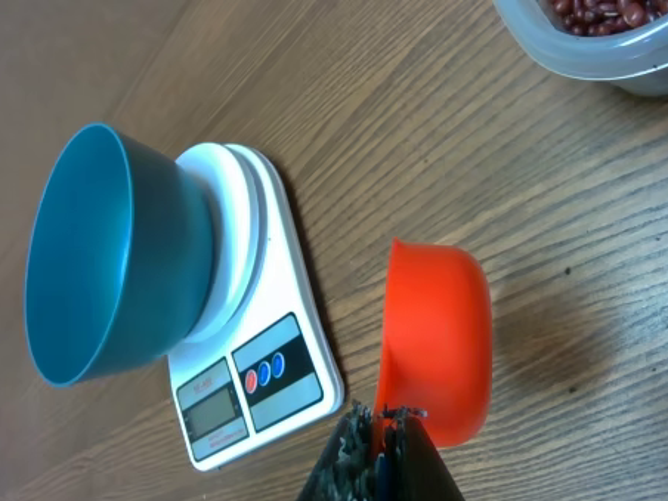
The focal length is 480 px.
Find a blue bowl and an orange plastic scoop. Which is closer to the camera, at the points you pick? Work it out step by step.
Blue bowl: at (104, 228), depth ≈ 37.2 cm
Orange plastic scoop: at (435, 377), depth ≈ 12.4 cm
Comparison: 12.4 < 37.2
Closer to the camera: orange plastic scoop
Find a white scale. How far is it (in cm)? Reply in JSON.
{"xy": [257, 384], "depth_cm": 30.3}
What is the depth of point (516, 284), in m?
0.227
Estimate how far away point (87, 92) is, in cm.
54.3
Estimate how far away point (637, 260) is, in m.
0.196
